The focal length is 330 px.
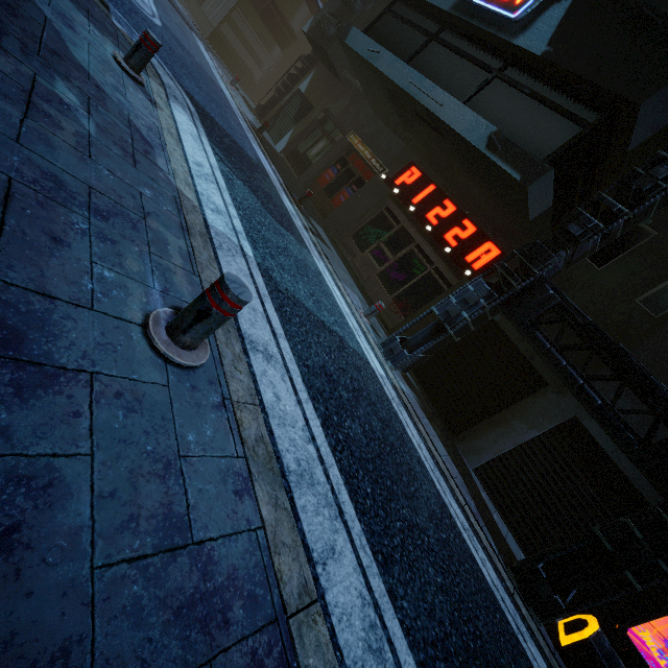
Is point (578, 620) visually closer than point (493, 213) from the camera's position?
Yes

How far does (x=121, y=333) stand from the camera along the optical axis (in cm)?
190

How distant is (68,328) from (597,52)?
30.2ft

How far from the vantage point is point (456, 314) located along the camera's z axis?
685cm

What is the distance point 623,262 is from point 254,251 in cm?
816

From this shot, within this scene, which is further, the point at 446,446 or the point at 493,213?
the point at 493,213

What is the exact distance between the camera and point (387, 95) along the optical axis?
32.7 feet

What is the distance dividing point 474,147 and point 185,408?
25.0ft

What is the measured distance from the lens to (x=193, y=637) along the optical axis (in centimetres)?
130

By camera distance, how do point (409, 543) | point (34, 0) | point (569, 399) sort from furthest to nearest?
1. point (569, 399)
2. point (34, 0)
3. point (409, 543)

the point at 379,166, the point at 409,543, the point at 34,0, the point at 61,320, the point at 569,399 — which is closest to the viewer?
the point at 61,320

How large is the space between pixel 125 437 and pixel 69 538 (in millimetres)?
450

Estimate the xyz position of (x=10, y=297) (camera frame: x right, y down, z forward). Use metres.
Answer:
(-1.46, -0.16, 1.51)

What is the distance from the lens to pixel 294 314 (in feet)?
14.5

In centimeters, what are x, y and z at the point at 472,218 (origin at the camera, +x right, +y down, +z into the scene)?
(401, -334, 968)

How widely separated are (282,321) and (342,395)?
116cm

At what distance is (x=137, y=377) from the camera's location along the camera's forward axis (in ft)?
5.94

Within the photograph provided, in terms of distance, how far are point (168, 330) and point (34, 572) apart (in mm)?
1302

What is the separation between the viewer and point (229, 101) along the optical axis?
40.1 ft

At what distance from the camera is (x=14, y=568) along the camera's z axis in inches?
40.4

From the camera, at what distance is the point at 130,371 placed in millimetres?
1802

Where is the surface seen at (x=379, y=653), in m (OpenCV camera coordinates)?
(0.28, 1.97, 2.05)

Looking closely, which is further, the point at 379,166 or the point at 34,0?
the point at 379,166
